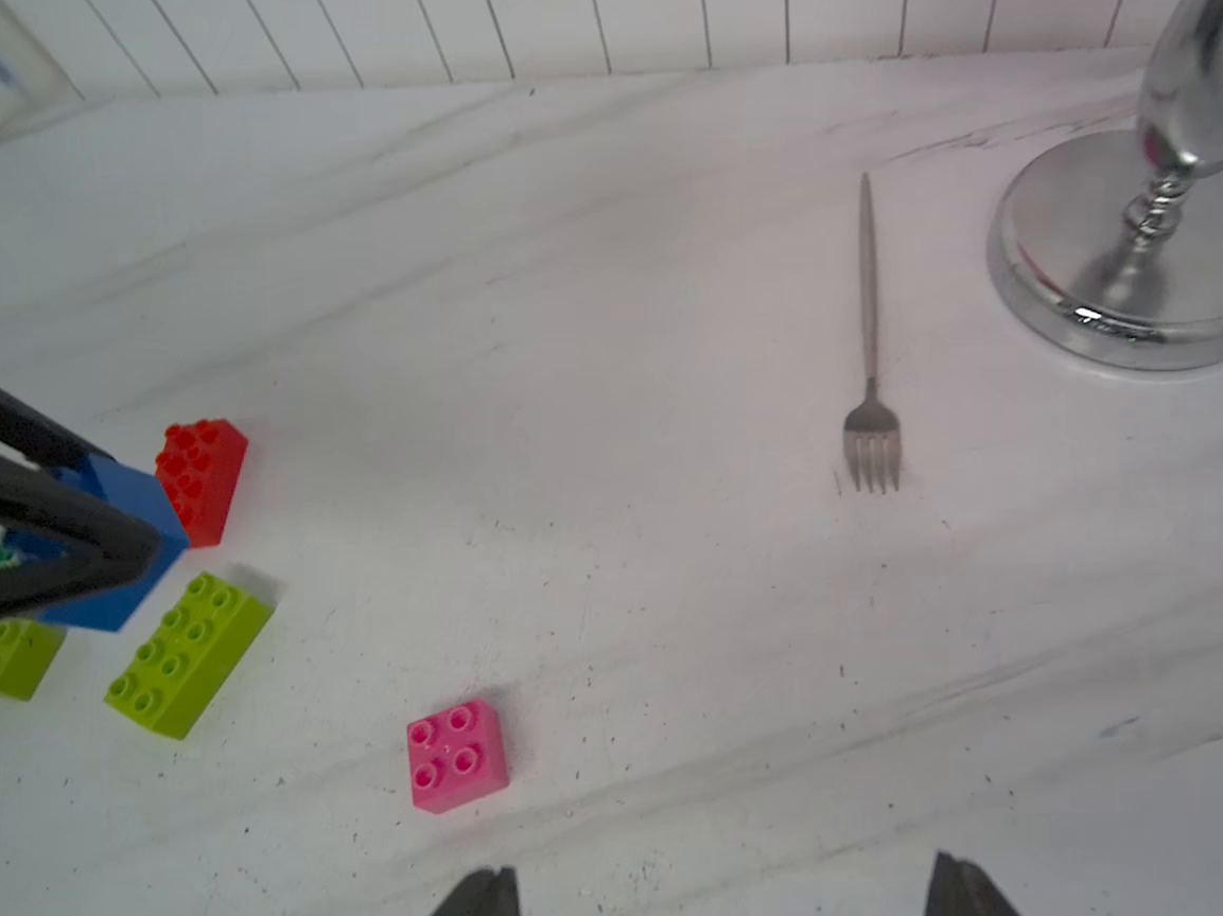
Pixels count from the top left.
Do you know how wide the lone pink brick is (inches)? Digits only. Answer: 1.5
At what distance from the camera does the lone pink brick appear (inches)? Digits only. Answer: 11.0
